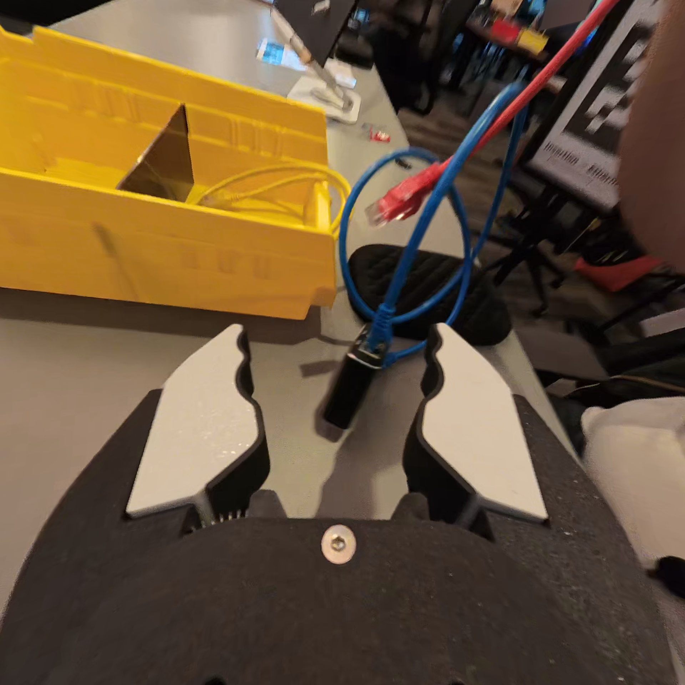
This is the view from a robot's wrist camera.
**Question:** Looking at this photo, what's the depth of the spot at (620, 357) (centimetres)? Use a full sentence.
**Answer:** Seen from the camera, the spot at (620, 357) lies at a depth of 60.8 centimetres.

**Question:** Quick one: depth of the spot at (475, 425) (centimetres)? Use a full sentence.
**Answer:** In this image, the depth of the spot at (475, 425) is roughly 7.7 centimetres.

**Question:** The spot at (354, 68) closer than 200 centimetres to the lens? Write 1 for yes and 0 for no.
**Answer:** 1

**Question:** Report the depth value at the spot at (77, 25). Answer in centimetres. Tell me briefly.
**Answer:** The depth of the spot at (77, 25) is 59.8 centimetres.

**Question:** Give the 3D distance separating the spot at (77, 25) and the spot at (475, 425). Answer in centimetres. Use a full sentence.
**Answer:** As the crow flies, the spot at (77, 25) to the spot at (475, 425) is 103.8 centimetres.

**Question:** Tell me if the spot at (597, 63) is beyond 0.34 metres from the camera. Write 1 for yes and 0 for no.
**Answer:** 1

